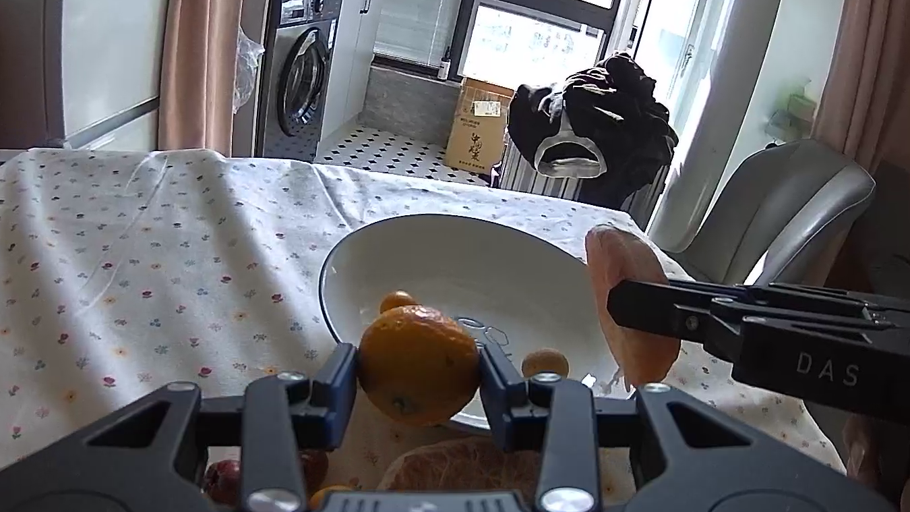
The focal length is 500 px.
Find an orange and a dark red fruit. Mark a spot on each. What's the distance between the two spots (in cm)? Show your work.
Orange: at (418, 365), depth ≈ 13.6 cm
Dark red fruit: at (222, 475), depth ≈ 18.0 cm
Offset across the image ≈ 10.3 cm
Depth offset = 18.0 − 13.6 = 4.4 cm
Total distance = √(offset across the image² + depth offset²) = √(10.3² + 4.4²) = 11.2 cm
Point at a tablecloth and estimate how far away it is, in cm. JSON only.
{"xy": [89, 272], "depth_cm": 28.7}
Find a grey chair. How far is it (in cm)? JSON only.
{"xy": [777, 212], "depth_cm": 95.2}
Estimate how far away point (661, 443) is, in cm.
6.9
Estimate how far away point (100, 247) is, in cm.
31.3
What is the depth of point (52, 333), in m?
0.227
